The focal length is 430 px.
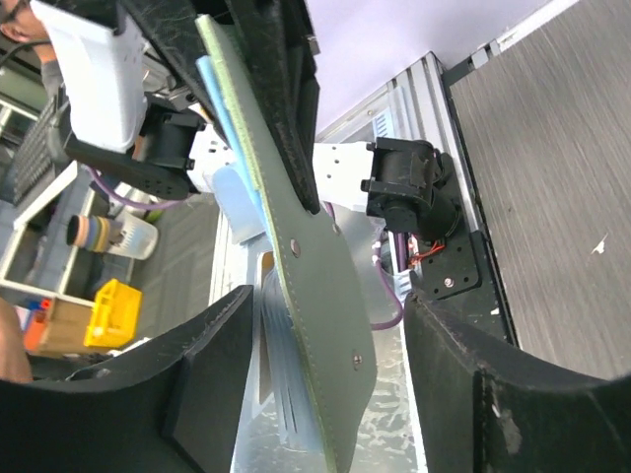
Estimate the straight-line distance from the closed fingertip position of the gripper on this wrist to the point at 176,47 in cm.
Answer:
10.7

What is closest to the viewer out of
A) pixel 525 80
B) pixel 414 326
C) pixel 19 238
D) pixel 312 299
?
pixel 414 326

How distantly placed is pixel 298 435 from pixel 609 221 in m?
0.392

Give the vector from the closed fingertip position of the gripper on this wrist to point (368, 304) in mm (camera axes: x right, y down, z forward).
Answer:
(68, 73, 427)

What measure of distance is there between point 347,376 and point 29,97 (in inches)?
175.31

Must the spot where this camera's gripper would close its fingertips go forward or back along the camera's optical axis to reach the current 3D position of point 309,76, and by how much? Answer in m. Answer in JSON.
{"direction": "forward", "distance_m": 0.065}

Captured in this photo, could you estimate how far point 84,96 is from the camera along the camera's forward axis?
1.180ft

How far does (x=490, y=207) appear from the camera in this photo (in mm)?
498

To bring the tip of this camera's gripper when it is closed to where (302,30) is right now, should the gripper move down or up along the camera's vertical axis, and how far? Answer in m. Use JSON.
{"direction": "up", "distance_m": 0.113}

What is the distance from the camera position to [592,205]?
1.354 feet

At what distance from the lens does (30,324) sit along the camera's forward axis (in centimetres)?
317.6

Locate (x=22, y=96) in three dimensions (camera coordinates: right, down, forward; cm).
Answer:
(-245.2, -117.6, 367.5)

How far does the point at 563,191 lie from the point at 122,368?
474 mm

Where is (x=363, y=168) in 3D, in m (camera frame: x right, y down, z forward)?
(0.050, -0.070, 0.442)

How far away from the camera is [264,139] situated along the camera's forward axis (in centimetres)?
15.9

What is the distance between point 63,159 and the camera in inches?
22.34

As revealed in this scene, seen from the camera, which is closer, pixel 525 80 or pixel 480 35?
pixel 525 80

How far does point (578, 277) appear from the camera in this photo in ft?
1.307

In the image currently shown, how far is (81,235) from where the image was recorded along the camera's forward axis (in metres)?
3.340

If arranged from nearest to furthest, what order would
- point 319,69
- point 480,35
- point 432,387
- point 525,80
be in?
1. point 432,387
2. point 525,80
3. point 480,35
4. point 319,69

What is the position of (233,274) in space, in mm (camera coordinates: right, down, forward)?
(-163, 76, 862)

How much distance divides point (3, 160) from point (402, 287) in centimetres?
406.0

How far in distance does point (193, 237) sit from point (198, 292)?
53.1 centimetres

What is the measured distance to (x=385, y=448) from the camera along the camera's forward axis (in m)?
0.478

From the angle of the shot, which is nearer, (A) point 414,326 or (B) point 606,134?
(A) point 414,326

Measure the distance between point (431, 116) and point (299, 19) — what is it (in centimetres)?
48.1

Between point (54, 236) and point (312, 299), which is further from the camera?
point (54, 236)
